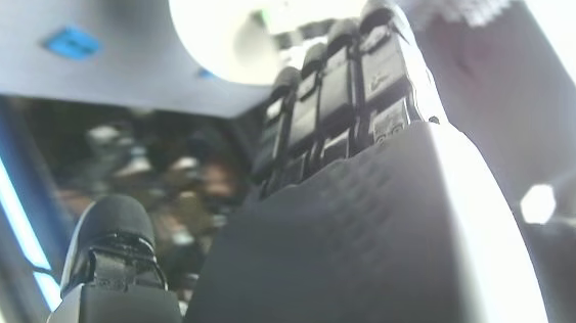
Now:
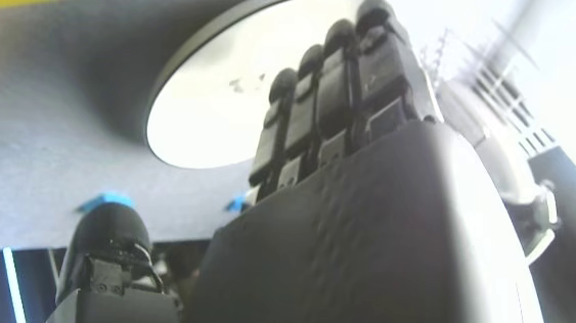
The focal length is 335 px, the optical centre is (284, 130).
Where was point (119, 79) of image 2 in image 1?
out of view
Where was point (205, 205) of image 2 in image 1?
[177, 68]
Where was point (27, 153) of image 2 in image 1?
out of view
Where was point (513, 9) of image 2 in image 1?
out of view
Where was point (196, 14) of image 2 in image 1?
out of view
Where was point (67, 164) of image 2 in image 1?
out of view
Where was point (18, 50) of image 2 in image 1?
out of view
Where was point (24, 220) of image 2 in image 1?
out of view
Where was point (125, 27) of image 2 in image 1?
out of view
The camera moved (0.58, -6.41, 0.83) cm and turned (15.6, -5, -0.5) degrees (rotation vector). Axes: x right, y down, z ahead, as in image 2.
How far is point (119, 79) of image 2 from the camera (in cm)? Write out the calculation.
Same point in image 1: out of view, so can't triangulate
Depth by eye: about 19.3 cm
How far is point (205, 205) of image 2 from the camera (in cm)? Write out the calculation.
Same point in image 1: (177, 68)
Lens distortion: small
Without the rotation = (177, 68) rotated by (-15.6, 5, 0.5) degrees = (210, 160)
Shift in y = 160 - 205 = -45 px
Pixels from centre = 160 - 130 = 30 px
Depth = (focal length * move down - pixels from centre * move ahead) / shift = (335 * (-6.41) - 30 * 0.83) / (-45) = (-2147.35 - 24.9) / (-45) = -2172.25 / (-45) = 48.3 cm
